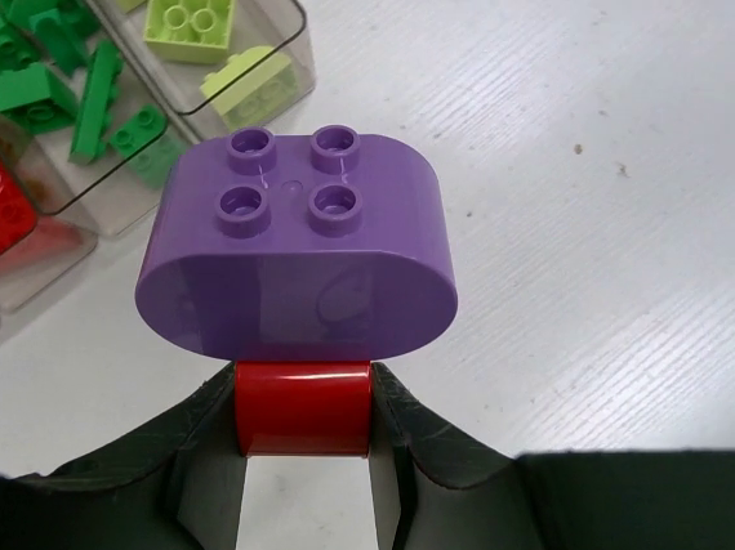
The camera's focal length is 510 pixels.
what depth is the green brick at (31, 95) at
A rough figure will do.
about 0.27 m
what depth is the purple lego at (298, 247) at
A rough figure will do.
about 0.08 m
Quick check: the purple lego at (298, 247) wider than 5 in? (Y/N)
N
